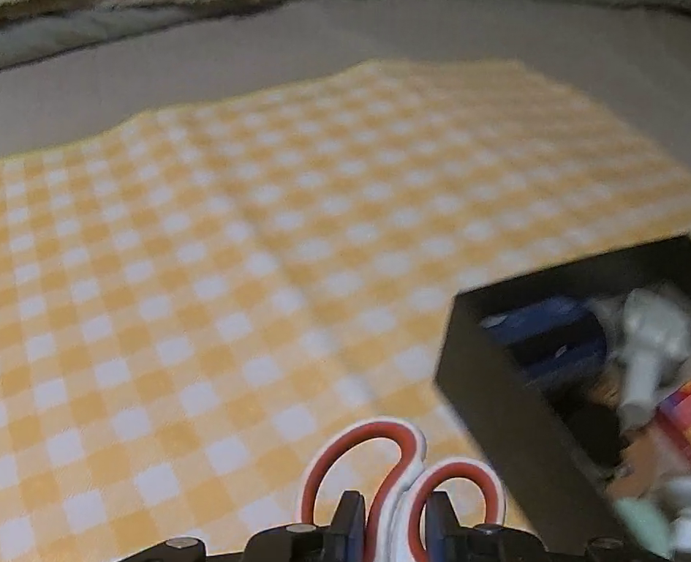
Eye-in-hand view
Depth-wise, the spot at pixel (313, 362) or the spot at pixel (680, 18): which comes first? Use a full sentence.
Answer:
Between the spot at pixel (680, 18) and the spot at pixel (313, 362), the nearer to the camera turns out to be the spot at pixel (313, 362).
Can you tell how far the spot at pixel (387, 538) is from the camera, in centimeters? Use a full sentence.
Answer:
In this image, the depth of the spot at pixel (387, 538) is roughly 13.3 centimetres.
Of the spot at pixel (664, 437) and the spot at pixel (122, 154), which one is farther from the camera? Use a full sentence.
Answer:
For the spot at pixel (122, 154) versus the spot at pixel (664, 437), the deeper object is the spot at pixel (122, 154).
Tell me which of the spot at pixel (202, 272) and the spot at pixel (300, 140) sits nearer to the lens. Use a full sentence.
Answer:
Of the spot at pixel (202, 272) and the spot at pixel (300, 140), the shallower in depth is the spot at pixel (202, 272).
